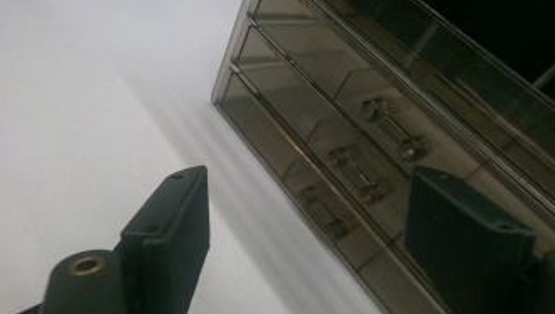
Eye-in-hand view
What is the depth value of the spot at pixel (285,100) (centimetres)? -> I'd estimate 21.4 cm.
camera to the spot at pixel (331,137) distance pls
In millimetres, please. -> Roughly 197 mm from the viewpoint.
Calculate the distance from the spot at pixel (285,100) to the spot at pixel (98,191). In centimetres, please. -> My estimate is 11.2 cm.
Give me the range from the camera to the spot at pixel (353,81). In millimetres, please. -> It's about 181 mm away.
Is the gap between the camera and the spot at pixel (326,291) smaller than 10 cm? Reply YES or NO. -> NO
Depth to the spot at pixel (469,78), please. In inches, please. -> 10.2 in from the camera.
